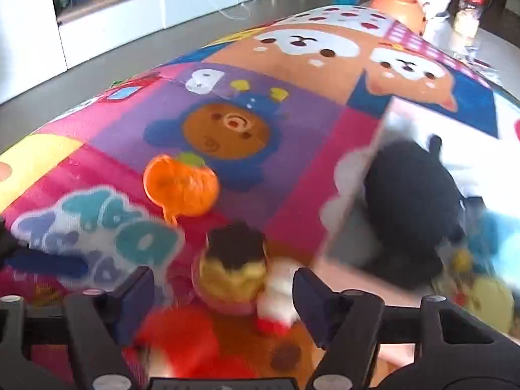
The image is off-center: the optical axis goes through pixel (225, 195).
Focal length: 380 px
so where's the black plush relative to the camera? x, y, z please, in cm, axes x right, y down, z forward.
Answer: (12.8, 0.8, 23.5)
